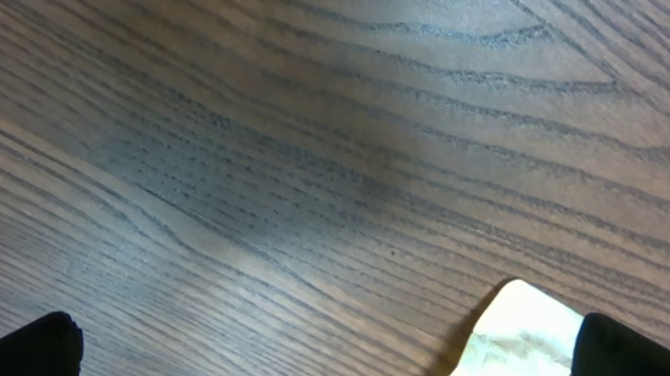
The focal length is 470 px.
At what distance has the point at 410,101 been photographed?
0.530ft

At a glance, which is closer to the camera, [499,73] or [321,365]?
[499,73]

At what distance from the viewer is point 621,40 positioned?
0.509 feet

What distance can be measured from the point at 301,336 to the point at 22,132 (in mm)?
135

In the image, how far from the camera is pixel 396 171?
0.172m

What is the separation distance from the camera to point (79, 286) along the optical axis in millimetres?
190

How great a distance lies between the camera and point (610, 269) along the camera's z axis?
19.2 centimetres

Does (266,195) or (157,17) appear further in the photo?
(266,195)

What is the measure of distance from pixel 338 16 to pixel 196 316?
0.134m

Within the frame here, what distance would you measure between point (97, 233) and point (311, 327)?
9.5 cm

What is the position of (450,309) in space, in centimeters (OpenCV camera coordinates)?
(4.8, 5.1, 19.8)

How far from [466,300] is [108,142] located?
6.03 inches

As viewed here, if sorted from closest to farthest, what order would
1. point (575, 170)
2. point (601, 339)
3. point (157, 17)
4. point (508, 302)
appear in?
1. point (601, 339)
2. point (157, 17)
3. point (575, 170)
4. point (508, 302)

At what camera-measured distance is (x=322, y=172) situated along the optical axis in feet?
0.563

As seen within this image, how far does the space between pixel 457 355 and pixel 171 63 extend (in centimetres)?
16.7

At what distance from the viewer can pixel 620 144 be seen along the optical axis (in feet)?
0.558

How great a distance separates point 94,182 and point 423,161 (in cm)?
12.2

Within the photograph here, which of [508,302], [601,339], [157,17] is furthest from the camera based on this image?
[508,302]

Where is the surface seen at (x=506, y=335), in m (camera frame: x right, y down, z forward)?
(0.070, 0.060, 0.194)

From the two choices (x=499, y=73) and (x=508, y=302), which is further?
(x=508, y=302)

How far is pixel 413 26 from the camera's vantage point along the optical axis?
0.498 ft

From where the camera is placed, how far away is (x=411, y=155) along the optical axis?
17.0 cm

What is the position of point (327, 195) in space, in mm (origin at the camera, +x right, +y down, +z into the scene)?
(-3, 3, 175)
